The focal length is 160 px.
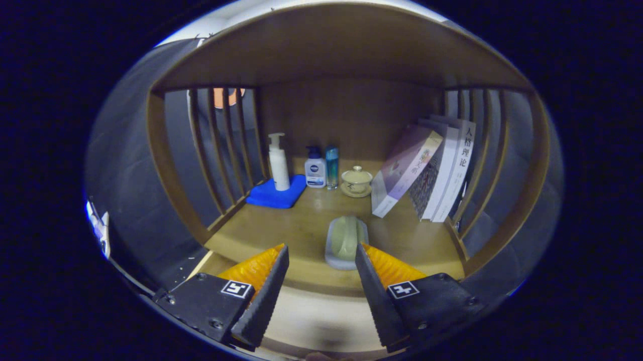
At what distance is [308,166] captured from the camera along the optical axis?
1.478ft

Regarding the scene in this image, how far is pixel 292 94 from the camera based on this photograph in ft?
1.22

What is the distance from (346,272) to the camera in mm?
223

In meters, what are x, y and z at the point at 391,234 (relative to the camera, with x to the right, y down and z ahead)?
(0.132, 0.121, 0.294)

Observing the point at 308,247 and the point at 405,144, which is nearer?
the point at 308,247

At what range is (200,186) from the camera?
2.633ft

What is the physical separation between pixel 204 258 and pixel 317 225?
27.8 centimetres

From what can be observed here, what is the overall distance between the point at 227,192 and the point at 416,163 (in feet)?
1.40

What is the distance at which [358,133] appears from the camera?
0.41m

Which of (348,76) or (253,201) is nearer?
(348,76)

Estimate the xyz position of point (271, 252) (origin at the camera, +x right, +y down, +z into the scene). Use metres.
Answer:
(-0.046, 0.069, 0.120)

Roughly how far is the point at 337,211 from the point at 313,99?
1.108 ft

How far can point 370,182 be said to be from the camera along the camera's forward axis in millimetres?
473

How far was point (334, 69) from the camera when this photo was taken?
0.859ft

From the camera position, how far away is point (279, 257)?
0.11 metres

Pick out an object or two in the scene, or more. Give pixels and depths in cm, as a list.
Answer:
- lidded cup (356, 181): 39.8 cm
- pump bottle (278, 163): 41.5 cm
- counter (282, 225): 33.3 cm
- blue cloth (276, 195): 41.2 cm

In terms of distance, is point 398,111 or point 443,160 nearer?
point 443,160

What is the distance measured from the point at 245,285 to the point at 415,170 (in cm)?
31.7
